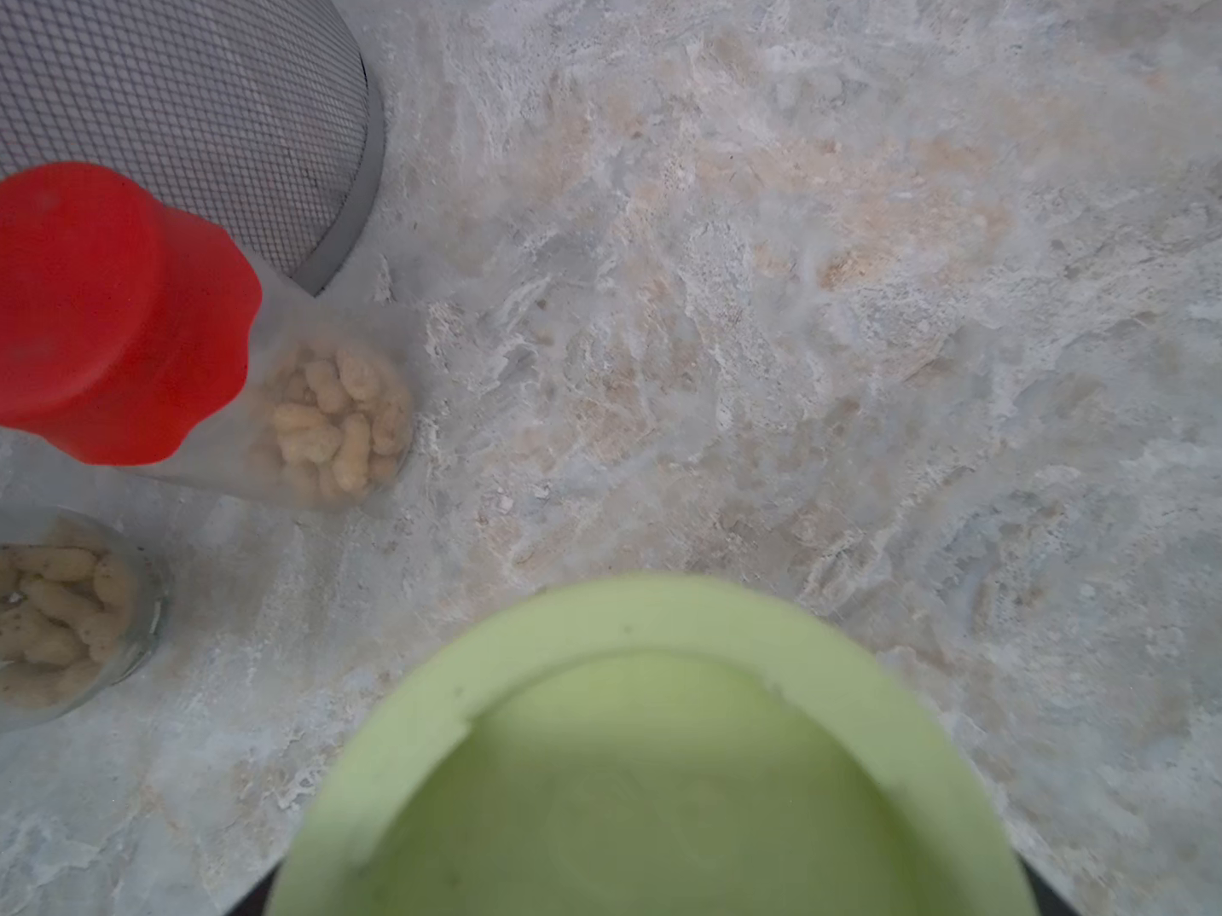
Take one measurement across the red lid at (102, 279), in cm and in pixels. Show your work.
True size ≈ 6.3 cm
Opposite edges: (41, 436), (139, 187)
Size in pixels = √((139 − 41)² + (436 − 187)²) = 268 px
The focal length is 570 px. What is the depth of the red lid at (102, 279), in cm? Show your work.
Depth = focal length × true size ÷ size in pixels = 570 × 6.3 ÷ 268 = 13.4 cm
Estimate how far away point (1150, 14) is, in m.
0.277
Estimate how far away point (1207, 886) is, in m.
0.208
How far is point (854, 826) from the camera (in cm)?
6.6
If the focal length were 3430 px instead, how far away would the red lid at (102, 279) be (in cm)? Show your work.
Depth = focal length × true size ÷ size in pixels = 3430 × 6.3 ÷ 268 = 80.6 cm
